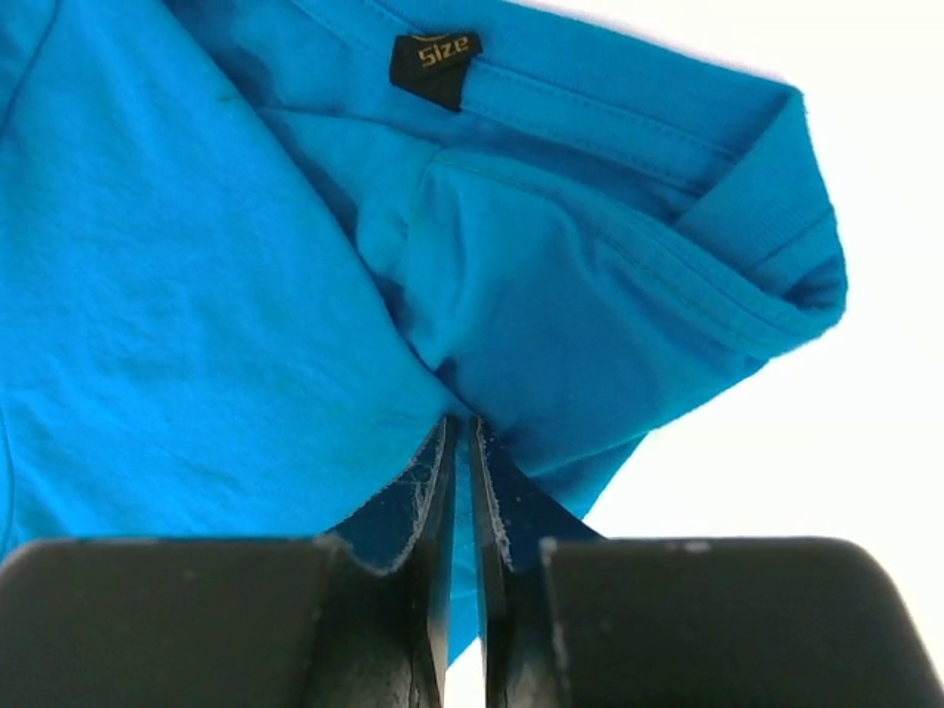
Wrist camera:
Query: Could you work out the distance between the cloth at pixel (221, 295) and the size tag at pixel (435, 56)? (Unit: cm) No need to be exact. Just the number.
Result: 8
